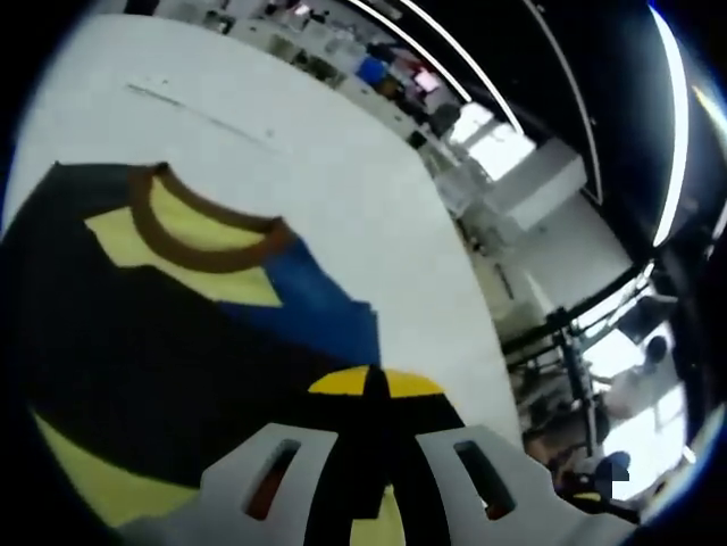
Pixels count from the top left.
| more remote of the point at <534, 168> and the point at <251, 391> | The point at <534, 168> |
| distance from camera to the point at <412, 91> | 3.9m |
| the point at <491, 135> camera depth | 5.4m |
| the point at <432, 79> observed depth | 3.7m |
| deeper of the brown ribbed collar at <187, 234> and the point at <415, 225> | The point at <415, 225> |
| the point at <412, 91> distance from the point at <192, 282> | 5.3m |
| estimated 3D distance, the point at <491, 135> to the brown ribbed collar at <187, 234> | 7.2m |
